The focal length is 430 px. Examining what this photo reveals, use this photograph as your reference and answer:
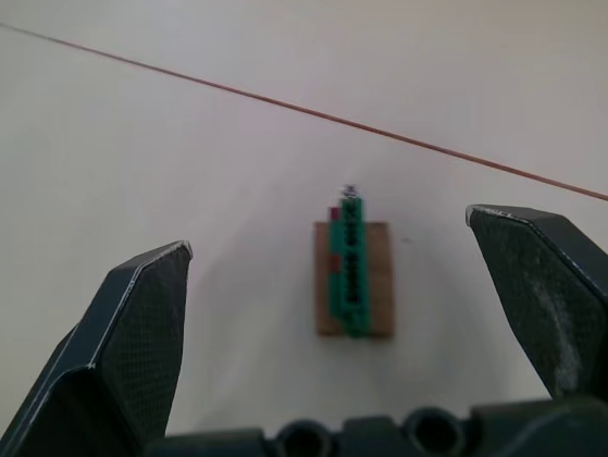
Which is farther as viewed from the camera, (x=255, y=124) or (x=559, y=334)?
(x=255, y=124)

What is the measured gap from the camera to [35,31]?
226mm

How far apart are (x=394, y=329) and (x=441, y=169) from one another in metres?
0.062

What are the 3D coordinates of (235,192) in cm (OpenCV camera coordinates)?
(-2.5, -1.3, 15.1)

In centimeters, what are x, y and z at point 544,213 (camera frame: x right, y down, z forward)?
(4.5, -0.3, 7.9)

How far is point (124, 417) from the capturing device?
0.063m

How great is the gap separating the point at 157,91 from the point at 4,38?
118 mm

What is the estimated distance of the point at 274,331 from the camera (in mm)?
120

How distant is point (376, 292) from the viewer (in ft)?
0.398

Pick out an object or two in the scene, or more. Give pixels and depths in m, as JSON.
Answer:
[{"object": "small green-and-brown terminal strip", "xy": [352, 275], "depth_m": 0.119}]

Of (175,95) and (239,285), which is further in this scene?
(175,95)

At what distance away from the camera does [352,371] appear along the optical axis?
0.370 ft

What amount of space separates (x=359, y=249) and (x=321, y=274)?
15 millimetres

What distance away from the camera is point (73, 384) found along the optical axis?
5.7 centimetres

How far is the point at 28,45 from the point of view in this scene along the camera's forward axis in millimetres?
222

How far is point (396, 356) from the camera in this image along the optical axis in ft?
0.372

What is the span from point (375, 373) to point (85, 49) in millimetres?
212

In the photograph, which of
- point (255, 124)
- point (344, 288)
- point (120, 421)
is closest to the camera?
point (120, 421)
